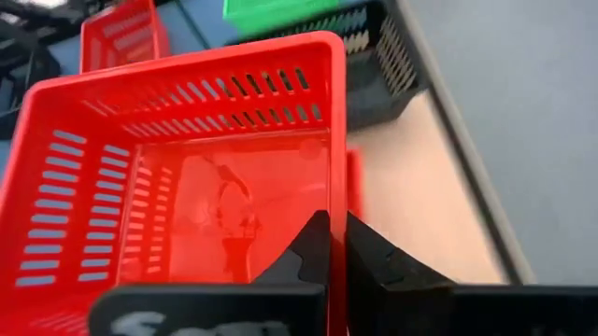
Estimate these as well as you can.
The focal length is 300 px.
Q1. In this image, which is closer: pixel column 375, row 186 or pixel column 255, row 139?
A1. pixel column 255, row 139

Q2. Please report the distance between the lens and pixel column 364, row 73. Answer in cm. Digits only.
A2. 30.0

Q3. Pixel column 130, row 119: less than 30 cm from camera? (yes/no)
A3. yes

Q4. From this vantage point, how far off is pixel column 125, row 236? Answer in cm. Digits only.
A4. 17.7

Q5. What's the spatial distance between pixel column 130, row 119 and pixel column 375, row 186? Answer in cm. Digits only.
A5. 18.0

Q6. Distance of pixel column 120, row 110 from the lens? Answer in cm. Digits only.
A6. 15.7

